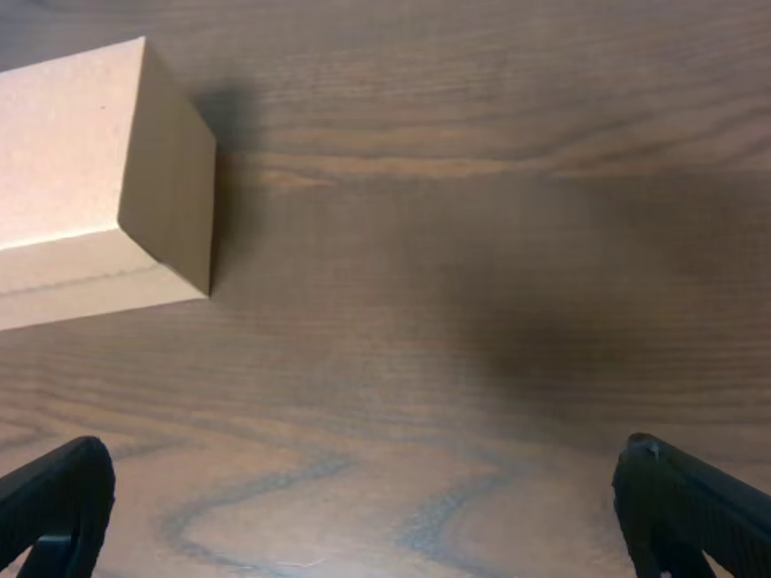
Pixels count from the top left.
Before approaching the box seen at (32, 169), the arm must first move 18 cm left and 1 cm up.
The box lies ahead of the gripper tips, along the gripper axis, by 21 cm.
